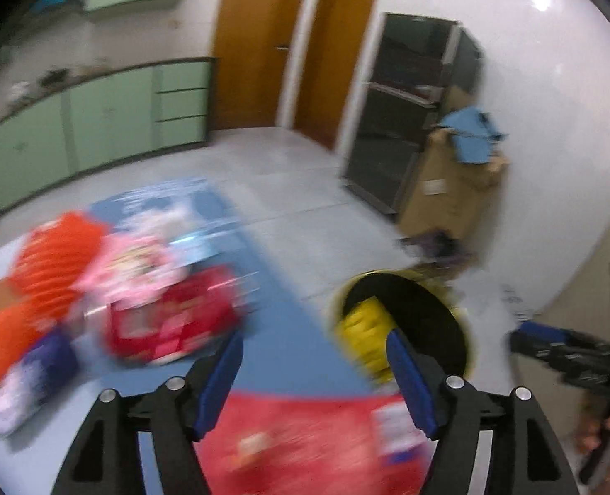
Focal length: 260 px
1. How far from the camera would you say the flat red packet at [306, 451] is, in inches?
Approximately 5.3 inches.
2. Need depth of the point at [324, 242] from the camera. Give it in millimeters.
Approximately 1179 millimeters.
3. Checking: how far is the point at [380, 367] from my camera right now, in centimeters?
Approximately 35.4 centimeters.
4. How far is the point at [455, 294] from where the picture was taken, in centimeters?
Approximately 106.0 centimeters.
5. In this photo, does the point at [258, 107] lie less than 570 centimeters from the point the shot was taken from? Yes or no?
Yes.
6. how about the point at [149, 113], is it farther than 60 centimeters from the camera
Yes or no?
Yes.
